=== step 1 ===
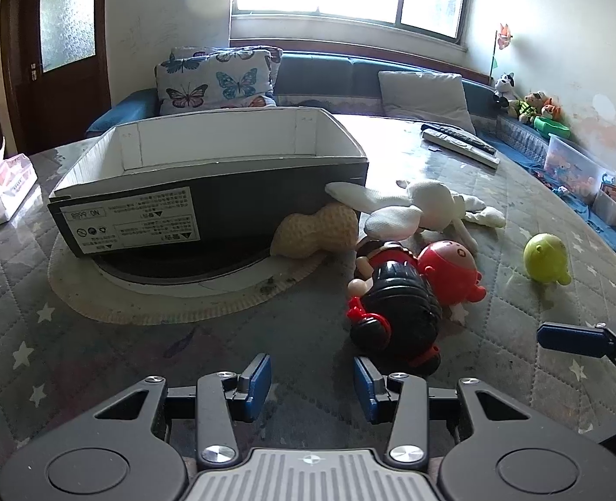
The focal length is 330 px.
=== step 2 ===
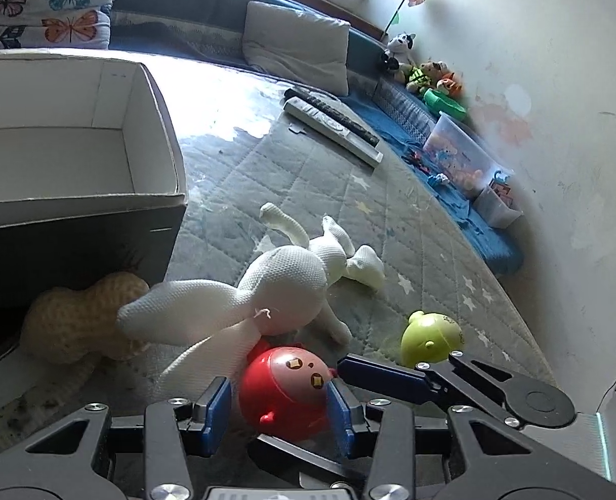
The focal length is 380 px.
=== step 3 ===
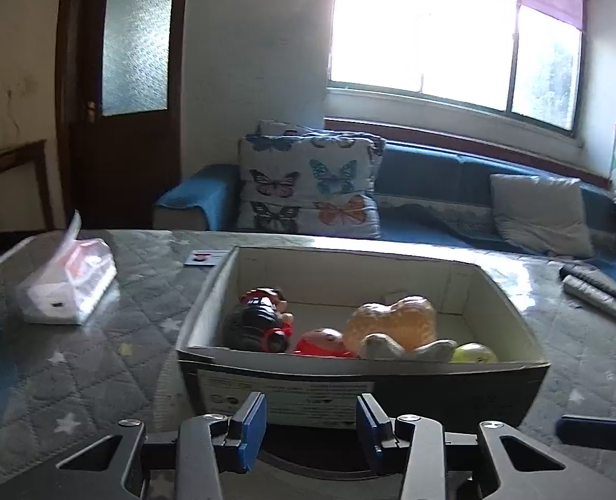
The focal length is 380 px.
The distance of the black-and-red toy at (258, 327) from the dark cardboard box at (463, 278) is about twenty-five centimetres.
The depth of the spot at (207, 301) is thirty centimetres.
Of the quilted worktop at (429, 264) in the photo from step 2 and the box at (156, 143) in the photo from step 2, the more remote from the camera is the quilted worktop.
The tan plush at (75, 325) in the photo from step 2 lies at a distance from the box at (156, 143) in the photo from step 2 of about twelve centimetres.
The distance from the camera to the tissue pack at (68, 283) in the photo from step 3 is thirty-six centimetres.
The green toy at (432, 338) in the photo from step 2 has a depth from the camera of twenty-five centimetres.
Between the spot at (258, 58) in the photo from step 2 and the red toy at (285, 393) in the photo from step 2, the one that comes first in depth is the red toy at (285, 393) in the photo from step 2.
